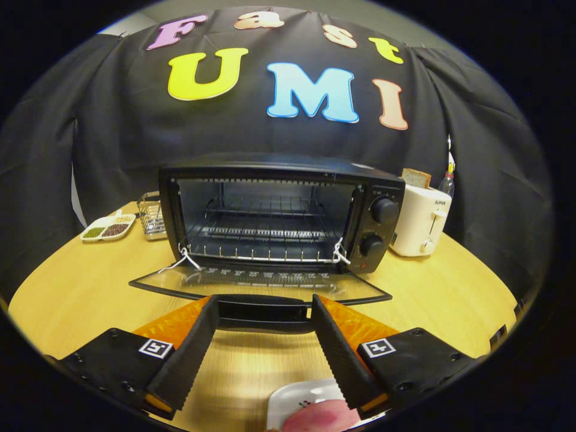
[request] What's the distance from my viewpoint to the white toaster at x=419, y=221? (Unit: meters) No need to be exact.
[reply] 0.32 meters
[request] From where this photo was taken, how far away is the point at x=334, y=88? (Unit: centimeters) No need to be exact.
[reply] 56 centimeters
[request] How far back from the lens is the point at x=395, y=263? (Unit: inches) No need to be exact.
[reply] 13 inches
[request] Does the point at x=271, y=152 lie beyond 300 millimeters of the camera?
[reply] yep
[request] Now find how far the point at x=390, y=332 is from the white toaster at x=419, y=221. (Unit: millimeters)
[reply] 330 millimeters
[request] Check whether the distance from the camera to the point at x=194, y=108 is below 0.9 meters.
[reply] yep
